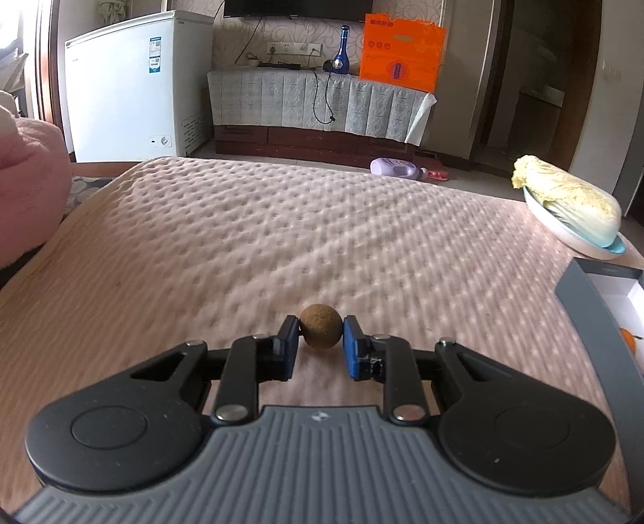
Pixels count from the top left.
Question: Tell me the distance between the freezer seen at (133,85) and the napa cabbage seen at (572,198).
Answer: The estimated distance from the napa cabbage seen at (572,198) to the freezer seen at (133,85) is 1.766 metres.

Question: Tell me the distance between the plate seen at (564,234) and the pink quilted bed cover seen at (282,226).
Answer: The estimated distance from the pink quilted bed cover seen at (282,226) to the plate seen at (564,234) is 0.348 metres.

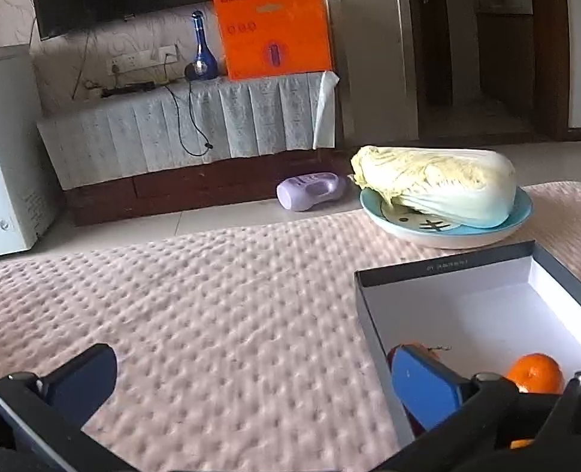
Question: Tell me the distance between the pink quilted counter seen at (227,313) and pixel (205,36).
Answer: The estimated distance from pixel (205,36) to the pink quilted counter seen at (227,313) is 1.771 metres.

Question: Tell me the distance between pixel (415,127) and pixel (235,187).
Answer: The estimated distance from pixel (235,187) to pixel (415,127) is 1.005 metres.

